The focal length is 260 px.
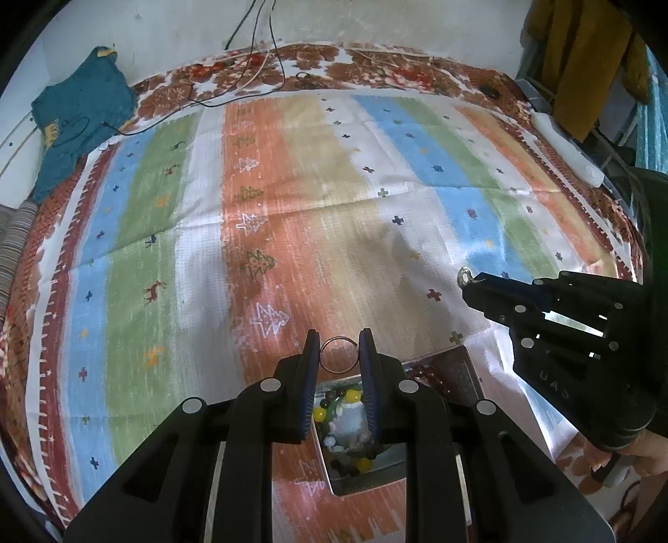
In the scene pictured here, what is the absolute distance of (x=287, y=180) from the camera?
358 mm

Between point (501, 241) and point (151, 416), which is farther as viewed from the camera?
point (501, 241)

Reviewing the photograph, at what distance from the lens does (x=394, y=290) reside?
11.36 inches

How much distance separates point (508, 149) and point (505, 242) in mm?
406

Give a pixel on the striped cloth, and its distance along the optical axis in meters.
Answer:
(292, 188), 0.350 meters

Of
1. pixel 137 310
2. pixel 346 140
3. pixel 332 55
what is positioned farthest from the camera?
pixel 332 55

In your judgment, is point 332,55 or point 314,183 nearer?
point 314,183

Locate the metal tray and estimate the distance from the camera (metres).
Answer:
(363,480), 0.154 metres

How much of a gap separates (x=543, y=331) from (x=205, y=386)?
0.27 m

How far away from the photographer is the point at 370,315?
0.890ft

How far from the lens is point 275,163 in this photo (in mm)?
376

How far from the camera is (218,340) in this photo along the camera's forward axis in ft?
0.76

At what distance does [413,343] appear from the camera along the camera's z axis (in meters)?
0.26

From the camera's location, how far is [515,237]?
36.0 cm

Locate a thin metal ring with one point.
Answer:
(337, 354)

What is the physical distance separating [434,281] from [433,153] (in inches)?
11.70

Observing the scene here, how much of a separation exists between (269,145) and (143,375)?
0.40 metres

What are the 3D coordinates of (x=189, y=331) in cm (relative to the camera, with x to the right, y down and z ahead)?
(-15.7, 5.9, 23.3)

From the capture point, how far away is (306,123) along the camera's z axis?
1.461 ft

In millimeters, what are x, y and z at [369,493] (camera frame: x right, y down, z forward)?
(28, 199, 171)
